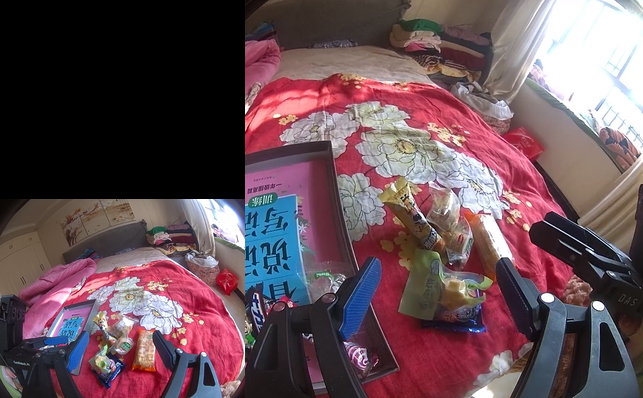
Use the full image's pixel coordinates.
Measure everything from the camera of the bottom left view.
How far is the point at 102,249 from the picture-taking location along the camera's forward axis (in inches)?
70.15

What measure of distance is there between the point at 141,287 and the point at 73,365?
1.171 ft

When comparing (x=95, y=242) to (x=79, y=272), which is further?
(x=95, y=242)

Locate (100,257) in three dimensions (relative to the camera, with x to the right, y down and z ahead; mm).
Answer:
(-476, -1093, 1865)

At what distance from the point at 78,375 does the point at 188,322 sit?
1.070ft

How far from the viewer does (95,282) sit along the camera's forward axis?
24.35 inches

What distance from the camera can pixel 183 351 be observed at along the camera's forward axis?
0.064 metres

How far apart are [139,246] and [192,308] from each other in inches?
75.30

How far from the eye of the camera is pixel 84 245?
175.0cm

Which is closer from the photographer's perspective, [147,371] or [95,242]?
[147,371]

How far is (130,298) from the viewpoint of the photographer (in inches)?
14.25

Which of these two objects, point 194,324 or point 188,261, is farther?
point 188,261

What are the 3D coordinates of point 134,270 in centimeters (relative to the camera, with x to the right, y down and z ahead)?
(8.2, -23.6, 58.0)

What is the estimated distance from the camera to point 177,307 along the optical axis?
24.0 centimetres

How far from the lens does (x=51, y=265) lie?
2.161 m

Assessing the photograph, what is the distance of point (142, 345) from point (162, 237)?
168.5cm

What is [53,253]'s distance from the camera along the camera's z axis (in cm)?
192.8

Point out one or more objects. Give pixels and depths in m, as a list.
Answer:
- headboard (107, 240): 1.658 m
- long cracker packet (144, 351): 0.172 m
- bed (198, 315): 0.203 m
- folded quilt (61, 278): 0.742 m
